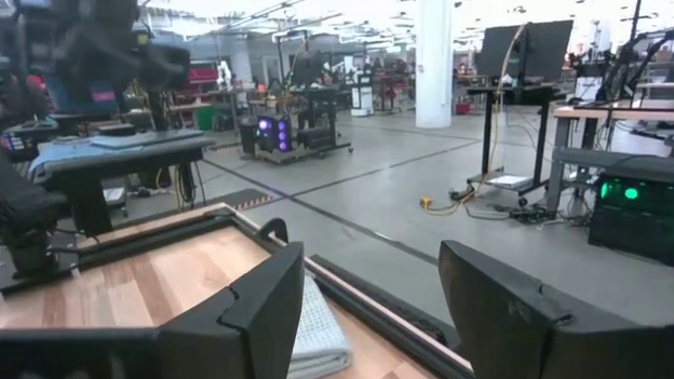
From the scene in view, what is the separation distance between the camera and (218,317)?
6.1cm

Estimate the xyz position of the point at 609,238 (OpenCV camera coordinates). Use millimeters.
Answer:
(1776, 317, 2255)

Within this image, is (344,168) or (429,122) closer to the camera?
(344,168)

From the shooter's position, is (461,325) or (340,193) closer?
(461,325)

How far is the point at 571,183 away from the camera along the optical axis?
265.0cm

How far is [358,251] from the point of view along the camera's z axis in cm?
245.0

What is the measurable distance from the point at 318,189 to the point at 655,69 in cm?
289.8

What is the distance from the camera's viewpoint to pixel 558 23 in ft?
8.51

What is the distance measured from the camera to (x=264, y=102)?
515.1 centimetres

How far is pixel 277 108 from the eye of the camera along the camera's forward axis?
201.47 inches

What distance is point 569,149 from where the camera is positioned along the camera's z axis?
8.174 ft

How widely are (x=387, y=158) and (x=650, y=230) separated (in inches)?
116.41

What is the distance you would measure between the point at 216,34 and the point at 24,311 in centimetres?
564.0

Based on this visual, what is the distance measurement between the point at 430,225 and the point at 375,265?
740 millimetres

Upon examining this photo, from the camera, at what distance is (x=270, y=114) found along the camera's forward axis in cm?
493.0

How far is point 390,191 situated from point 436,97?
101.56 inches

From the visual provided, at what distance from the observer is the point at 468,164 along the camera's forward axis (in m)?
4.20

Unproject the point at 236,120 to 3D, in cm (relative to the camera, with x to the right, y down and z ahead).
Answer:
(-156.6, -107.1, 546.1)

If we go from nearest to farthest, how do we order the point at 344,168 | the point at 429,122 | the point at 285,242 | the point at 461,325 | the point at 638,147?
the point at 461,325, the point at 285,242, the point at 638,147, the point at 344,168, the point at 429,122

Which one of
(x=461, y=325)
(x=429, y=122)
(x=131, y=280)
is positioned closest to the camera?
(x=461, y=325)

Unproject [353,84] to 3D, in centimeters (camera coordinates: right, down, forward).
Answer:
(28.1, -175.6, 590.7)

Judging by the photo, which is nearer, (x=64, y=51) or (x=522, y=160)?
(x=64, y=51)

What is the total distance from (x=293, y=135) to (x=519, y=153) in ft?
9.39
